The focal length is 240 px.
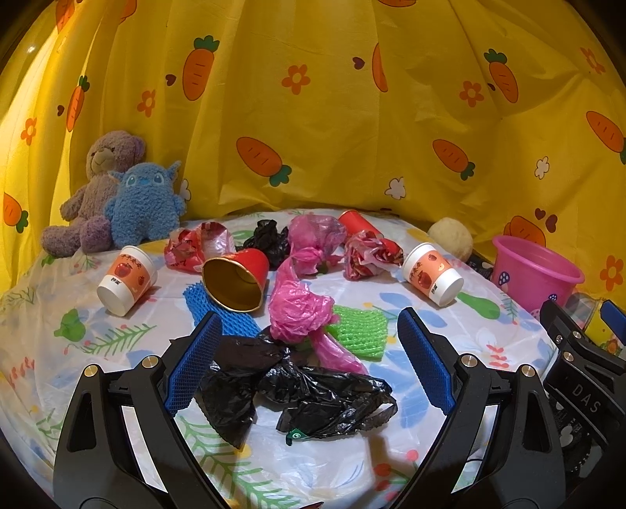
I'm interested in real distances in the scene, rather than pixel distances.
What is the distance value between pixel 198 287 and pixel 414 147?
62.3 centimetres

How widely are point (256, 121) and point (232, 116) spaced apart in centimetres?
6.7

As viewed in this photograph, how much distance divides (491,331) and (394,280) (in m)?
0.180

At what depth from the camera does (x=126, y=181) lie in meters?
0.410

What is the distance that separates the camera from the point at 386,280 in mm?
368

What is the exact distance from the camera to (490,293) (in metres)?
0.326

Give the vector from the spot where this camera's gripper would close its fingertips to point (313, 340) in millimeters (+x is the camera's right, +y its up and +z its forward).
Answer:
(4, -43, 64)

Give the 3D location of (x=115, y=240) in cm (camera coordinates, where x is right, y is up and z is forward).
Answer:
(-41.0, 1.8, 38.0)

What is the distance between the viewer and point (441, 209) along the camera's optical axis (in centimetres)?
66.0

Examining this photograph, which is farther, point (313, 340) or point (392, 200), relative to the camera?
point (392, 200)

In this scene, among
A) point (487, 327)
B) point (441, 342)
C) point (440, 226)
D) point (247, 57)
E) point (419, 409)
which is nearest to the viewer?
point (441, 342)

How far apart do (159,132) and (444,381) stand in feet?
2.200

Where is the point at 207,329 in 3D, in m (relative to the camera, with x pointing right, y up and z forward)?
(-0.044, -0.035, 0.092)

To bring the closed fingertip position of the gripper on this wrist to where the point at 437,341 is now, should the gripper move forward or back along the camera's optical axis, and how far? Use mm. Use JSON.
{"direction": "back", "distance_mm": 50}

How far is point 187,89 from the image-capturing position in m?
0.429

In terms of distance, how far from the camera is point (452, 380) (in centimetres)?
6.1

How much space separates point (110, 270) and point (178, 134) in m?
0.406

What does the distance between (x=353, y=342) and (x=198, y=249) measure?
0.274 meters

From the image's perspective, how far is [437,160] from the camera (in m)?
0.612

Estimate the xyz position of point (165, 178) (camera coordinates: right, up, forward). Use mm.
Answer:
(-338, 165, 468)

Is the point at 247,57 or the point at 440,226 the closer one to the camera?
the point at 247,57

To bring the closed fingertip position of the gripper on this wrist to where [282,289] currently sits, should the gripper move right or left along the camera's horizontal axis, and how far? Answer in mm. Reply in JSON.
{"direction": "left", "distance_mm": 22}

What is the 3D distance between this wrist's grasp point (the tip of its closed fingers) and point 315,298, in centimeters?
6.1

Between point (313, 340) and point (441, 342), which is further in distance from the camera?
point (313, 340)

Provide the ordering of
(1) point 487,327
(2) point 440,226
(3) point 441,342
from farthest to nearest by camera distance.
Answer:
(2) point 440,226
(1) point 487,327
(3) point 441,342

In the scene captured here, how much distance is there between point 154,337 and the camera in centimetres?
21.9

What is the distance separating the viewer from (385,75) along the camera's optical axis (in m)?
0.421
